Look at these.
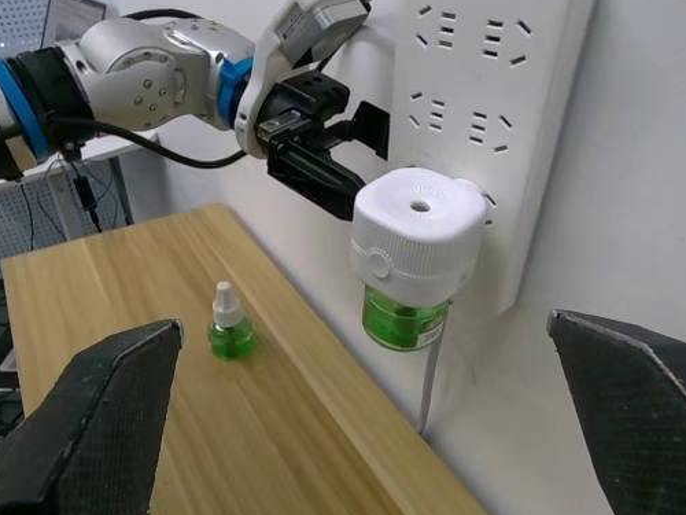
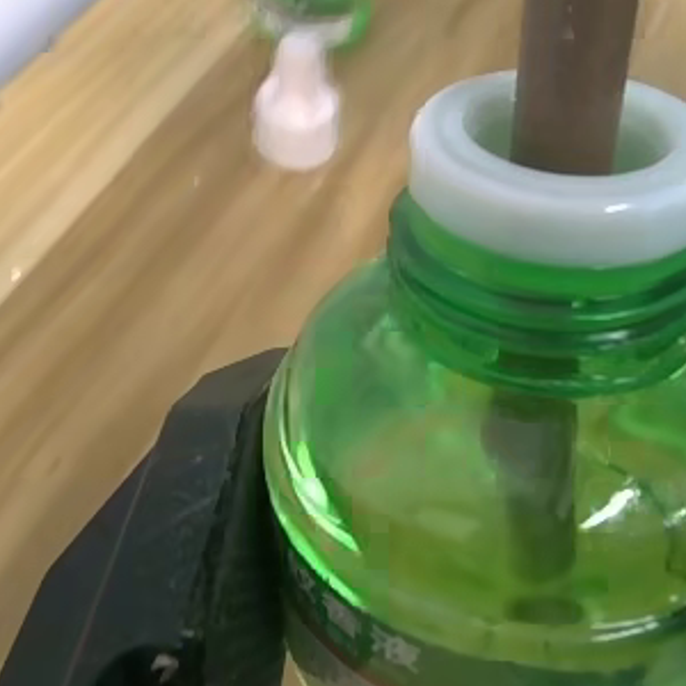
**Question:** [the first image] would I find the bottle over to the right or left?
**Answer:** left

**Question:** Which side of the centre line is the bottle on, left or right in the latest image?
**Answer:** right

